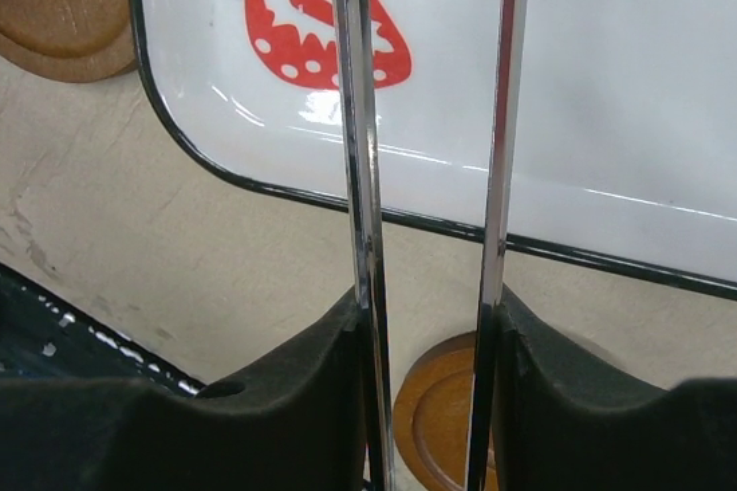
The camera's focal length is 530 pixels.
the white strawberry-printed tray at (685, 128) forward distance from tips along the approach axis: 4.5 centimetres
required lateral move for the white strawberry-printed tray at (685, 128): Right
